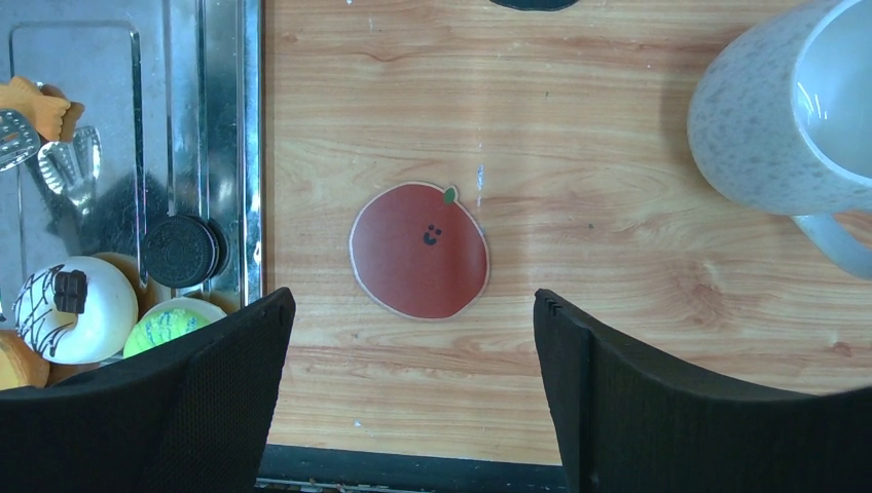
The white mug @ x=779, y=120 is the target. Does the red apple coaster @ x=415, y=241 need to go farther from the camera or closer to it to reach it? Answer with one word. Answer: closer
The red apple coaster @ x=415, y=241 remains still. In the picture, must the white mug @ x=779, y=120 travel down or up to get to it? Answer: down
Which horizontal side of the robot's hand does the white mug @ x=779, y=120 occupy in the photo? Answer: right
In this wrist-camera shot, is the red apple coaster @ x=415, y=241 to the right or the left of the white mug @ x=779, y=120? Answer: left
